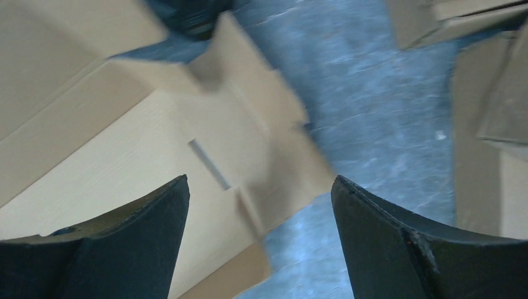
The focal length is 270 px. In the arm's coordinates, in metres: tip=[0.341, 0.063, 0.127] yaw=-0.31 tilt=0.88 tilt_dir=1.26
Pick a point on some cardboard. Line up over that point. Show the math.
Cardboard: pixel (119, 124)
Spot straight below the gripper: (260, 166)
Error right in the picture ≈ -0.139 m
Error up in the picture ≈ 0.041 m
Picture right, in the arm's axes = (cos(yaw), sin(yaw)) = (cos(-0.31), sin(-0.31)) = (0.952, -0.305)
Picture up, in the arm's axes = (-sin(yaw), cos(yaw)) = (0.305, 0.952)
Move = error right · picture right + error up · picture up = -0.139 · (0.952, -0.305) + 0.041 · (0.305, 0.952) = (-0.120, 0.081) m
Goal = tip + move = (0.341, 0.063) + (-0.120, 0.081) = (0.221, 0.144) m
Distance to move = √((-0.120)² + 0.081²) = 0.145 m
Lined up before the move (within 0.02 m)? 0.145 ≥ 0.02, so no
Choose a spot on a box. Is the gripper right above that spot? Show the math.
Box: pixel (490, 171)
Spot straight below the gripper: (260, 166)
Error right in the picture ≈ 0.197 m
Error up in the picture ≈ -0.001 m
Picture right, in the arm's axes = (cos(yaw), sin(yaw)) = (cos(-0.31), sin(-0.31)) = (0.952, -0.305)
Picture up, in the arm's axes = (-sin(yaw), cos(yaw)) = (0.305, 0.952)
Move = error right · picture right + error up · picture up = 0.197 · (0.952, -0.305) + (-0.001) · (0.305, 0.952) = (0.187, -0.061) m
Goal = tip + move = (0.341, 0.063) + (0.187, -0.061) = (0.528, 0.002) m
Distance to move = √(0.187² + (-0.061)²) = 0.197 m
Lined up (within 0.02 m)? 0.197 ≥ 0.02, so no
